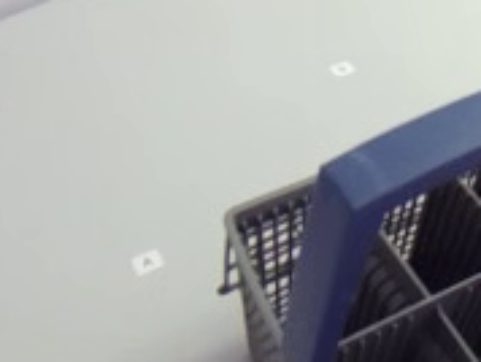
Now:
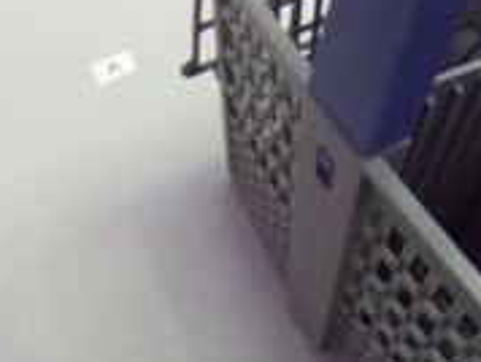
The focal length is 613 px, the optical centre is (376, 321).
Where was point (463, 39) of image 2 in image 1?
[386, 288]
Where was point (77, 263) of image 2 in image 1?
out of view
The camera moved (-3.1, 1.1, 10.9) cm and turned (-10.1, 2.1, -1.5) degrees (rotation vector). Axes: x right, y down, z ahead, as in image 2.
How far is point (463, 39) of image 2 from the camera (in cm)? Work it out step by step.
Match in image 1: (386, 288)
Lens distortion: too large to triangulate
Depth ≈ 15.1 cm
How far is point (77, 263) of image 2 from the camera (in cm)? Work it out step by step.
Match in image 1: out of view, so can't triangulate
Depth ≈ 20.6 cm
